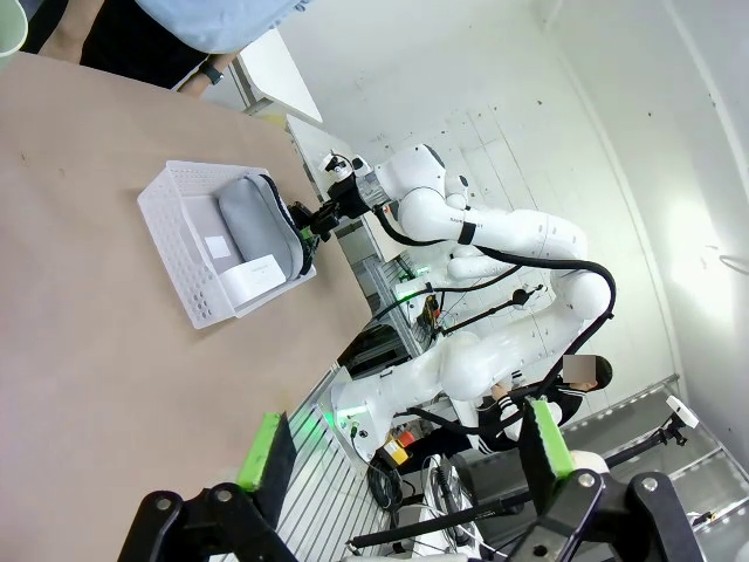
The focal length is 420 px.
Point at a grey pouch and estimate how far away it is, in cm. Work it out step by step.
Position in the image: (259, 221)
Edge pixels: (236, 245), (290, 216)
Span in pixels = sqrt((290 - 236)^2 + (245 - 216)^2) = 61 px
True span ≈ 10.1 cm
Distance from the camera = focal length * true span / span in pixels = 420 * 10.1 / 61 = 69.5 cm
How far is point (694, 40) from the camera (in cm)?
142.0
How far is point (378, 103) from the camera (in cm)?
324.7
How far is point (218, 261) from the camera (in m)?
0.608
